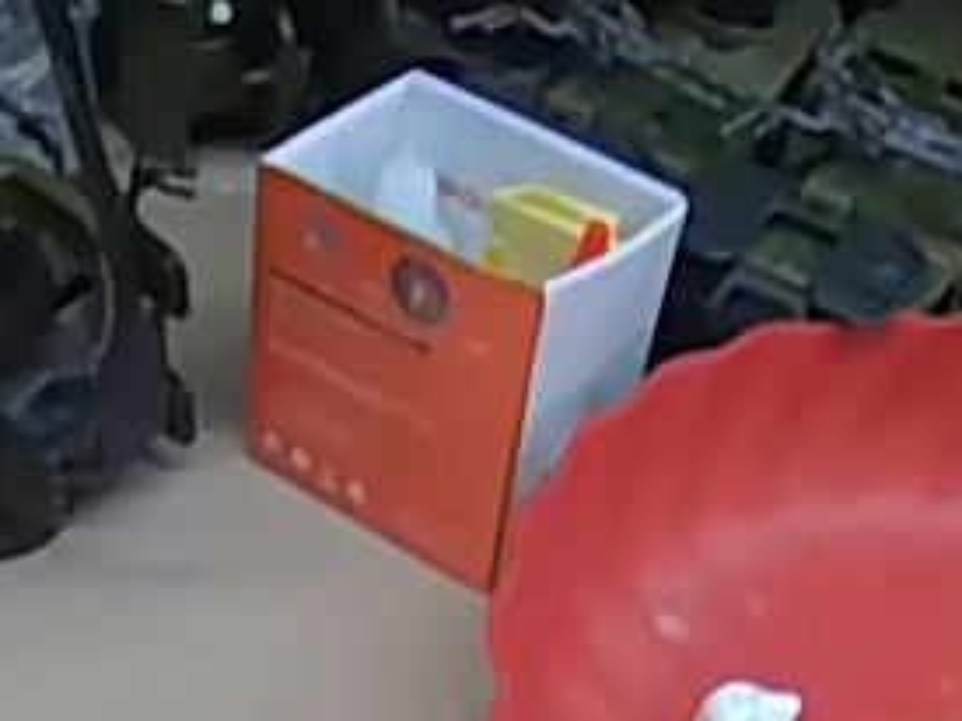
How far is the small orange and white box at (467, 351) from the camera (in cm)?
53.4
